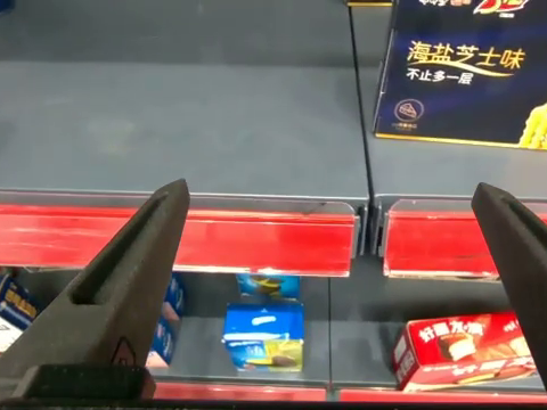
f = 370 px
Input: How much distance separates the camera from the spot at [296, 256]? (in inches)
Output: The camera is 8.8 in from the spot at [296, 256].
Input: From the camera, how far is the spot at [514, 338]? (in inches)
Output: Looks like 17.5 in.
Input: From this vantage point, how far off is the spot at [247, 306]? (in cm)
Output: About 48.4 cm from the camera.
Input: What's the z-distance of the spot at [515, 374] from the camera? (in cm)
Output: I'd estimate 48.9 cm.
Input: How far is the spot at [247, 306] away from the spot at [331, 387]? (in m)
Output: I get 0.195 m.
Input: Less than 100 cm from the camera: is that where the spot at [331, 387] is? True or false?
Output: true
